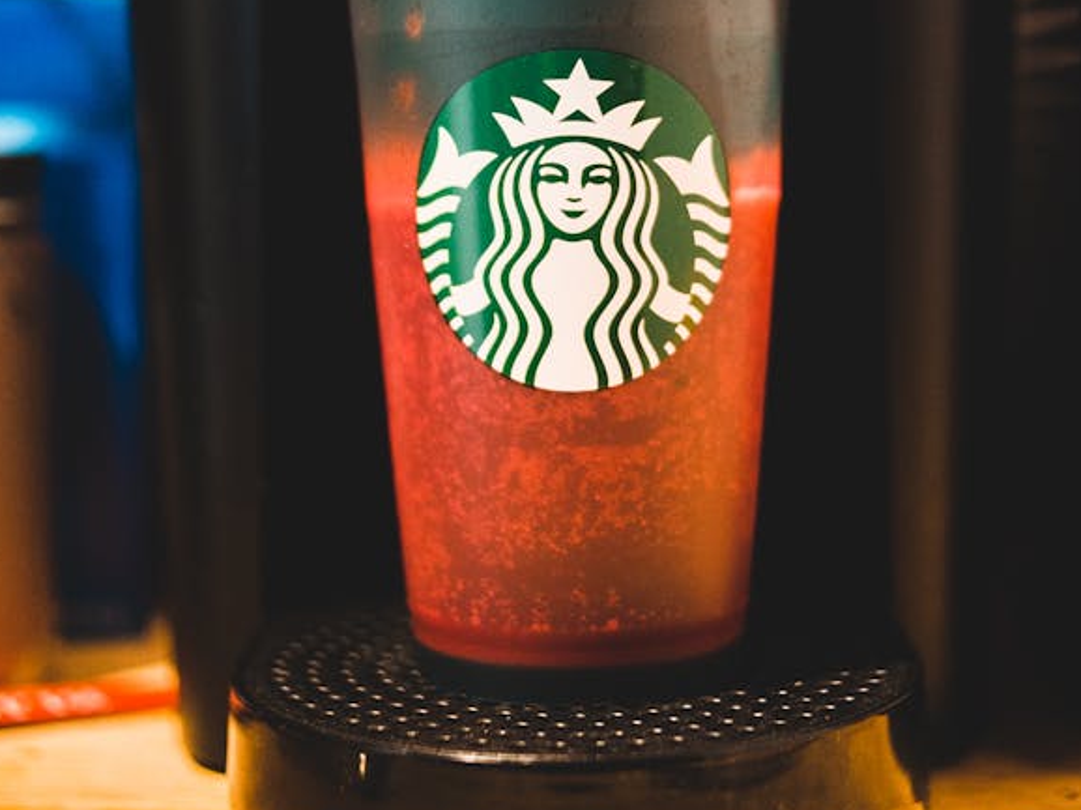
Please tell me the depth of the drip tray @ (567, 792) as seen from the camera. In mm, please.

360 millimeters

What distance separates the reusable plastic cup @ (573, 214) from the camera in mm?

379 millimeters

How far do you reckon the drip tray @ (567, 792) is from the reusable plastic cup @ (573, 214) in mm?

92 millimeters

